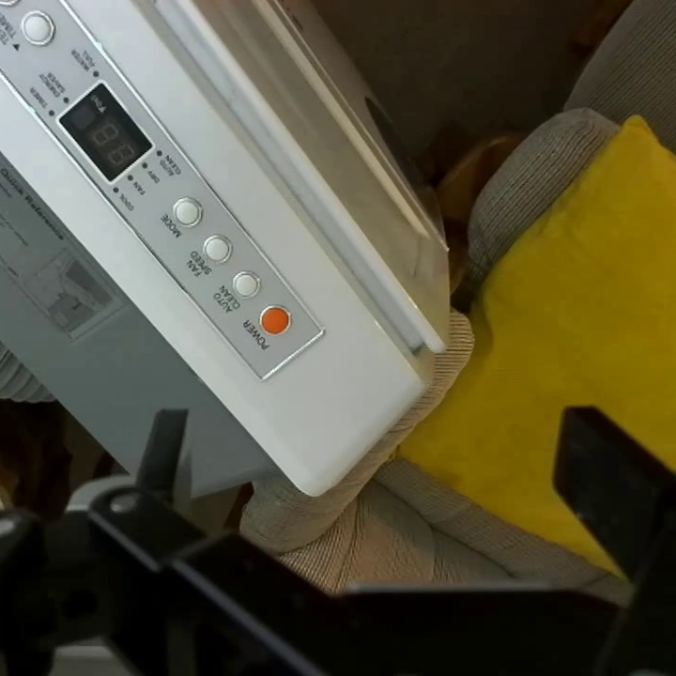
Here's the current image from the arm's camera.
Q1. teleop here, will the dark display fit between the pads at 20 millimeters open?
A1. No.

Q2. Range to the orange power button?
A2. Approximately 390 millimeters.

Q3. What's the range from the camera to the dark display?
A3. Approximately 355 millimeters.

Q4. What distance separates the dark display at pixel (103, 130) from the orange power button at pixel (274, 317)?
A4. Approximately 136 millimeters.

